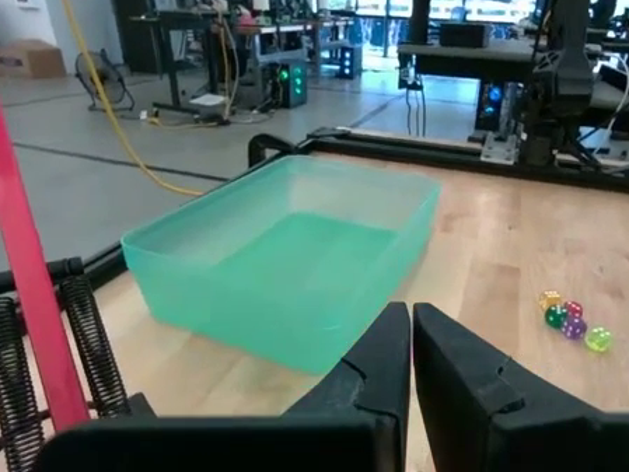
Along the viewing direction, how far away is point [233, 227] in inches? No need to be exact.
18 inches
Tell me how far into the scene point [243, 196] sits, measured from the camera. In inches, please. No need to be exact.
19 inches
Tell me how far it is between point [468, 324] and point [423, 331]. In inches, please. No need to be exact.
11 inches
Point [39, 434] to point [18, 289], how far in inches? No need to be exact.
2 inches
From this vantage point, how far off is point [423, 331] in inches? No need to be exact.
4 inches
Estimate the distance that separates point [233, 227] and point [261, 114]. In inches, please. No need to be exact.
169 inches
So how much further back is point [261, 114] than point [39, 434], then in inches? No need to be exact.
174 inches
